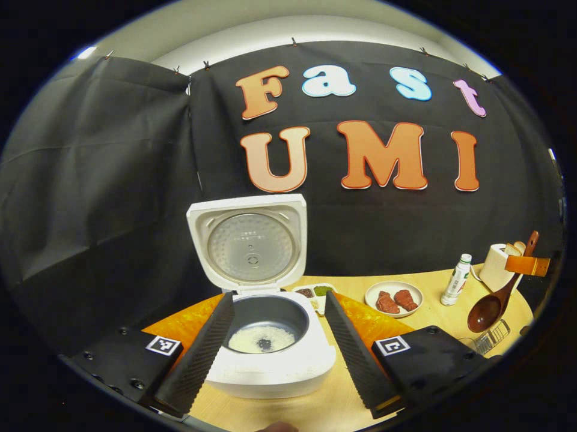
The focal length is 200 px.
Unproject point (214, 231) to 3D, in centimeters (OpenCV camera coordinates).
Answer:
(-15.7, 3.7, 38.7)

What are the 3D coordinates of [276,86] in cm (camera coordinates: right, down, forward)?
(-4.5, -70.8, 72.1)

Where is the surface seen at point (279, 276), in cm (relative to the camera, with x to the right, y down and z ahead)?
(-2.1, 16.9, 44.6)

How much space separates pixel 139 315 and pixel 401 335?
884 millimetres

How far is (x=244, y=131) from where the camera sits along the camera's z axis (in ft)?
2.770

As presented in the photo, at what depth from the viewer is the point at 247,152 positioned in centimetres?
86.9

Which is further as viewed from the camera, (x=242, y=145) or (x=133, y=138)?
(x=242, y=145)

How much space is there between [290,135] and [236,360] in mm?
862

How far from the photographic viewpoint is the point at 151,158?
65.1 centimetres

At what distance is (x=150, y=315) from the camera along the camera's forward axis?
553mm

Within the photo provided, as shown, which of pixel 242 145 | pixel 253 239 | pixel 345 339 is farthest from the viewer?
pixel 242 145

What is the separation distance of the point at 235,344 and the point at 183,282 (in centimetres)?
58.3

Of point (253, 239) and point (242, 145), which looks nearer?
point (253, 239)

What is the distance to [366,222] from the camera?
73.2cm

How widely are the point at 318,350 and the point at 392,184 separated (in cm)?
67.0

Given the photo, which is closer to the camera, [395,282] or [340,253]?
[395,282]

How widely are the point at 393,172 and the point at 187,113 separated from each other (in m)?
1.134

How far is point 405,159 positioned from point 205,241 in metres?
0.740

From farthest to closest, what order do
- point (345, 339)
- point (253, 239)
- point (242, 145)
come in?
point (242, 145) > point (253, 239) > point (345, 339)

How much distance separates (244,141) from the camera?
2.826 feet

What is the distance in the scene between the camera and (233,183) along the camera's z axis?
945mm

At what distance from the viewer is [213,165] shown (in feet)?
3.138

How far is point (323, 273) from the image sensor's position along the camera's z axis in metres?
0.860
